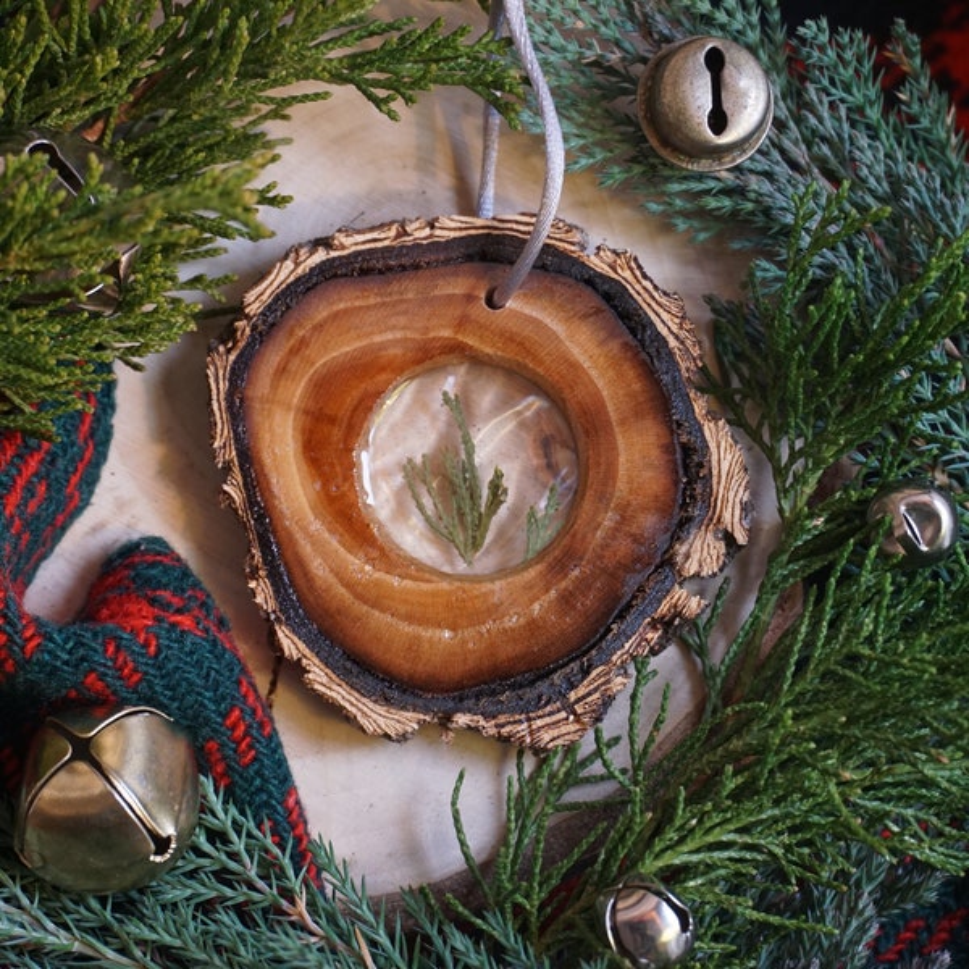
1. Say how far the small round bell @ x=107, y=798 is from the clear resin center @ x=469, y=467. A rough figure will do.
Around 8 cm, point to point.
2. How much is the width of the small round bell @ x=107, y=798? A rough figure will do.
3 cm
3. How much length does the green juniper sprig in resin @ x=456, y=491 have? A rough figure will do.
I'd put the green juniper sprig in resin @ x=456, y=491 at 3 cm.
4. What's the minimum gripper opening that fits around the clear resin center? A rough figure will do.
Close to 3 cm.
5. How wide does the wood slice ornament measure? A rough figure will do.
I'd say 8 cm.
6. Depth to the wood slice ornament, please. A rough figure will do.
The camera is 31 cm from the wood slice ornament.
